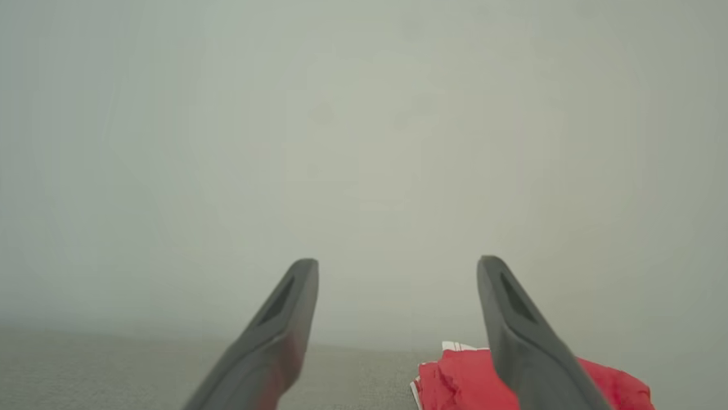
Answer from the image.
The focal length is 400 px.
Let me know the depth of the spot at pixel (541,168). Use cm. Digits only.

51.7

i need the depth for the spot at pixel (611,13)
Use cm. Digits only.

47.1

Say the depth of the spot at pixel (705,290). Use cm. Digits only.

53.0

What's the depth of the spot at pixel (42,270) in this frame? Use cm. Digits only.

58.8

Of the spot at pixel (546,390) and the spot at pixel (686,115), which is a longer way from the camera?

spot at pixel (686,115)

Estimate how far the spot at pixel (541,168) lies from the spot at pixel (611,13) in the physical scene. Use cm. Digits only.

19.4

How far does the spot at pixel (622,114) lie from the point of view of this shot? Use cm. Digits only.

49.4

